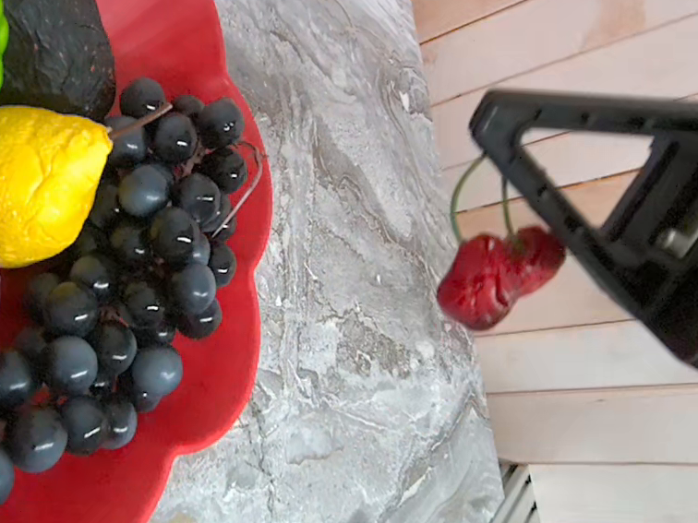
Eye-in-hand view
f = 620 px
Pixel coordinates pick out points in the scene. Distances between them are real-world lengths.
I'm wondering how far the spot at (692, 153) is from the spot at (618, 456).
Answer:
23.1 inches.
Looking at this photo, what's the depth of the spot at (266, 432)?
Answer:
13.7 inches.
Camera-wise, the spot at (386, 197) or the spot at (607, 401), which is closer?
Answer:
The spot at (386, 197).
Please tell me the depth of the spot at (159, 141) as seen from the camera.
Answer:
8.9 inches.
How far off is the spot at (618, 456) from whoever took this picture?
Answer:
29.0 inches.
